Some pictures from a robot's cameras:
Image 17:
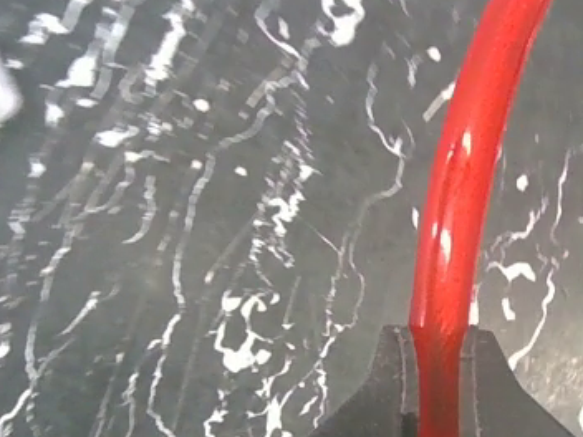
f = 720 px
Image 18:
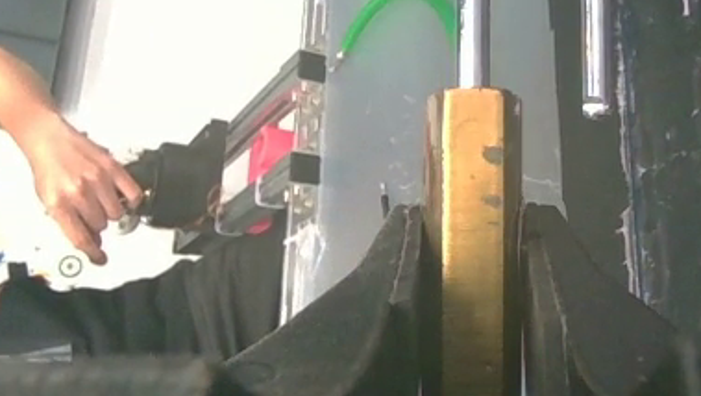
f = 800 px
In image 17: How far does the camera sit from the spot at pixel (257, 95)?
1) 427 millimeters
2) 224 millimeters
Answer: 1
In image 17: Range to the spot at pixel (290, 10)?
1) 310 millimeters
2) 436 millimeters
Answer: 2
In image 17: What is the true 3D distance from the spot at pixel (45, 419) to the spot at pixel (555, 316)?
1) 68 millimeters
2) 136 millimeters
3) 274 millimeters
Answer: 3
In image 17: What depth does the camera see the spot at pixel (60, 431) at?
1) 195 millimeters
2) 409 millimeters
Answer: 2
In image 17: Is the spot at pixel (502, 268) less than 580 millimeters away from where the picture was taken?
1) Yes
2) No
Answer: 1
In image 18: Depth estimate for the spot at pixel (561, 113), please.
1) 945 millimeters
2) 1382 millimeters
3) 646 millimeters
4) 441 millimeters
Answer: 4
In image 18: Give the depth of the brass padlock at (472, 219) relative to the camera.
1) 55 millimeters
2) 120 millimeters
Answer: 2
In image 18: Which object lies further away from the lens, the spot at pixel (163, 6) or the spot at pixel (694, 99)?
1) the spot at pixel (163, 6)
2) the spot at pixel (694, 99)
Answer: 1
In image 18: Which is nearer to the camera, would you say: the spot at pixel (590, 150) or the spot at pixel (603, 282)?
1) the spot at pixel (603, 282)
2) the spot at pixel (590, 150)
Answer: 1
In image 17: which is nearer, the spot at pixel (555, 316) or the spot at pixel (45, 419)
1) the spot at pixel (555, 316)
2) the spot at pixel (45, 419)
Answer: 1
